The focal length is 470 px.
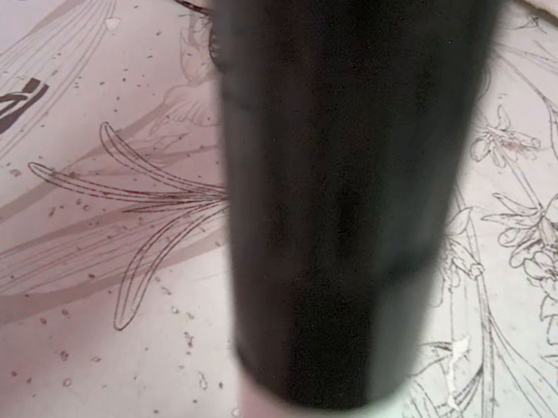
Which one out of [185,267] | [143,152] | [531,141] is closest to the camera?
[185,267]

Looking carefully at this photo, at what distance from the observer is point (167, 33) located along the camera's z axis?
0.233m

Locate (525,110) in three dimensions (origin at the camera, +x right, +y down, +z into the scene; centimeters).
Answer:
(12.4, -4.6, 23.1)

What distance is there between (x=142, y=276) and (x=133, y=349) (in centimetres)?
2.2

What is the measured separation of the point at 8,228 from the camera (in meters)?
0.156

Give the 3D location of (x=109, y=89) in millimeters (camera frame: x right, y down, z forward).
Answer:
(-72, -47, 203)

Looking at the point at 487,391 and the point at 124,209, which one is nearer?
the point at 487,391

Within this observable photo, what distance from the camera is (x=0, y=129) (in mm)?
181

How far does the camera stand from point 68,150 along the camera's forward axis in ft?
0.589

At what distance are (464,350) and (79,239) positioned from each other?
0.128 m

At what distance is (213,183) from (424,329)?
0.291 feet

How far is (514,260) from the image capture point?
6.79 inches

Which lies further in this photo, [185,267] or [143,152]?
[143,152]

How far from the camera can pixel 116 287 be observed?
0.148 metres

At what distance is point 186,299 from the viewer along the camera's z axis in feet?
0.486

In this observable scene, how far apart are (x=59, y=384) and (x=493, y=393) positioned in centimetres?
12.4

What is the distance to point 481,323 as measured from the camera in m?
0.154

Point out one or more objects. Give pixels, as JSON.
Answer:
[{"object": "black pen cap", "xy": [345, 153]}]
